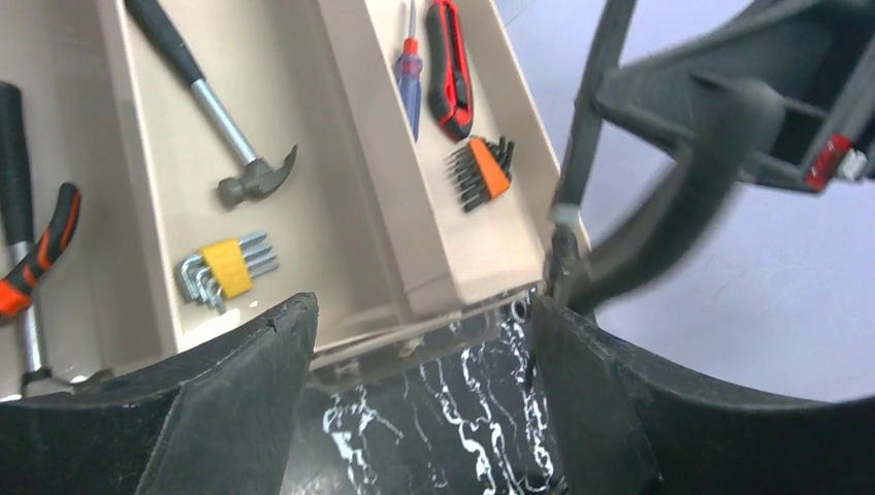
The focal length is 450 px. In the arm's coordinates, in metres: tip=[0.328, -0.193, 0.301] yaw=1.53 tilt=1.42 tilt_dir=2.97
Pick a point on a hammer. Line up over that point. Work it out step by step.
Hammer: pixel (259, 180)
Where the gripper would land: (422, 304)
Offset right in the image ≈ -0.023 m
Offset up in the image ≈ 0.123 m
Image right, in the arm's axes = (cos(yaw), sin(yaw)) = (cos(1.53), sin(1.53)) = (0.041, 0.999)
Image up, in the arm's axes = (-sin(yaw), cos(yaw)) = (-0.999, 0.041)
Move = offset right * image right + offset up * image up = -0.023 * (0.041, 0.999) + 0.123 * (-0.999, 0.041) = (-0.124, -0.018) m
New position = tip + move = (0.328, -0.193) + (-0.124, -0.018) = (0.204, -0.211) m
Length of the move = sqrt((-0.124)^2 + (-0.018)^2) = 0.125 m
Lined up to begin with (within 0.02 m)? 0.125 >= 0.02, so no
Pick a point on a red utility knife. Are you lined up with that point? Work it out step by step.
Red utility knife: pixel (451, 97)
Where the gripper would land: (422, 304)
Offset right in the image ≈ 0.084 m
Offset up in the image ≈ 0.215 m
Image right, in the arm's axes = (cos(yaw), sin(yaw)) = (cos(1.53), sin(1.53)) = (0.041, 0.999)
Image up, in the arm's axes = (-sin(yaw), cos(yaw)) = (-0.999, 0.041)
Move = offset right * image right + offset up * image up = 0.084 * (0.041, 0.999) + 0.215 * (-0.999, 0.041) = (-0.211, 0.093) m
New position = tip + move = (0.328, -0.193) + (-0.211, 0.093) = (0.117, -0.100) m
Length of the move = sqrt((-0.211)^2 + 0.093^2) = 0.231 m
Lined up (within 0.02 m)? 0.231 >= 0.02, so no
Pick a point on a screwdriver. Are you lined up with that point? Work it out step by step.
Screwdriver: pixel (409, 66)
Where the gripper would land: (422, 304)
Offset right in the image ≈ 0.044 m (measured parallel to the ground, though from here the point appears left of the landing spot)
Offset up in the image ≈ 0.222 m
Image right, in the arm's axes = (cos(yaw), sin(yaw)) = (cos(1.53), sin(1.53)) = (0.041, 0.999)
Image up, in the arm's axes = (-sin(yaw), cos(yaw)) = (-0.999, 0.041)
Move = offset right * image right + offset up * image up = 0.044 * (0.041, 0.999) + 0.222 * (-0.999, 0.041) = (-0.220, 0.053) m
New position = tip + move = (0.328, -0.193) + (-0.220, 0.053) = (0.108, -0.140) m
Length of the move = sqrt((-0.220)^2 + 0.053^2) = 0.226 m
Lined up (within 0.02 m)? 0.226 >= 0.02, so no
